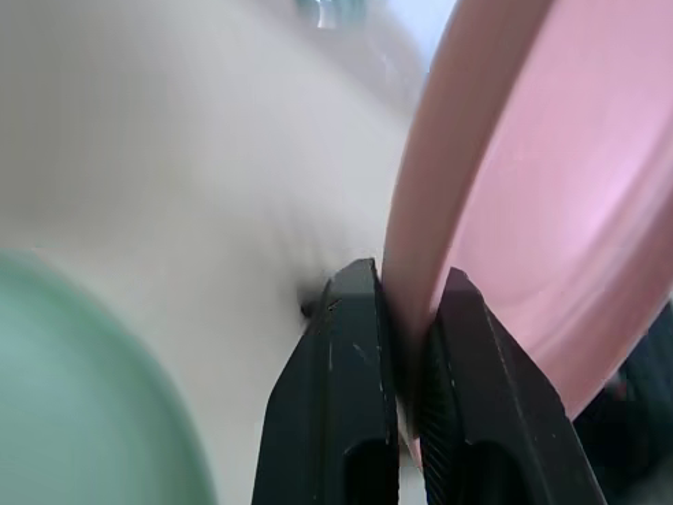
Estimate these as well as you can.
Depth reading at point (84, 320), in centimeters? Digits only.
Answer:
18.2
I'd like to know which is nearer the camera: point (646, 199) or point (643, 82).
Answer:
point (643, 82)
Which object, point (297, 264) or point (594, 233), has more distance to the camera?
Answer:
point (297, 264)
If I'm looking through this camera, how far away is point (272, 418), in centimeters? Digits only.
Answer:
6.5
Tell me how far into the scene point (402, 264) sits, measured from the camera. Use centimeters. Digits only.
Answer:
7.5
